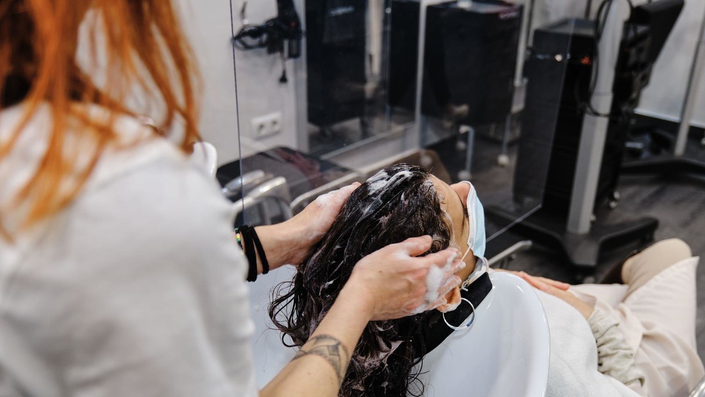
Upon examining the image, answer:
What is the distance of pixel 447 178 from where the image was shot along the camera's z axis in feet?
6.32

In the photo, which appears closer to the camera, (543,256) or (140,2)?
(140,2)

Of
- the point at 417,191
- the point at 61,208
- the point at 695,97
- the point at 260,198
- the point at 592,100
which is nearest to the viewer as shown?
the point at 61,208

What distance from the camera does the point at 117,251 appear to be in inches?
17.6

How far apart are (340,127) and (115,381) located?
1918 millimetres

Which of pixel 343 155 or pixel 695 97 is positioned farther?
pixel 695 97

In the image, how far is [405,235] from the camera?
0.98m

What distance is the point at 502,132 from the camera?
8.36 ft

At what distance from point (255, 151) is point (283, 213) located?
0.21 meters

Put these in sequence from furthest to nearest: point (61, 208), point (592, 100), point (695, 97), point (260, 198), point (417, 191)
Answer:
point (695, 97) > point (592, 100) > point (260, 198) > point (417, 191) > point (61, 208)

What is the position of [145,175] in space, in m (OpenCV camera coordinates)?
(-0.17, -0.02, 0.46)

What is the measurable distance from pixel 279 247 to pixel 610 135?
1980 millimetres

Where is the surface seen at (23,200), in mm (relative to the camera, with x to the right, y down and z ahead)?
(-256, 2, 439)

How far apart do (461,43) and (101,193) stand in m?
2.16

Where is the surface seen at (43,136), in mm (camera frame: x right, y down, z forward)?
(-251, -51, 458)

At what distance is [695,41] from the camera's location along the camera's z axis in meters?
3.65

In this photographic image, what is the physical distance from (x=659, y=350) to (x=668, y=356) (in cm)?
2

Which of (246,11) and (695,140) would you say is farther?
(695,140)

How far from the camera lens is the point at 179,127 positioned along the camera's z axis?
0.70 metres

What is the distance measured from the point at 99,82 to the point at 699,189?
11.3 feet

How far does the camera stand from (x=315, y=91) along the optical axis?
7.23 feet

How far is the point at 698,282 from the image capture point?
2.37m

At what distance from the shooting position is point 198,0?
5.94ft
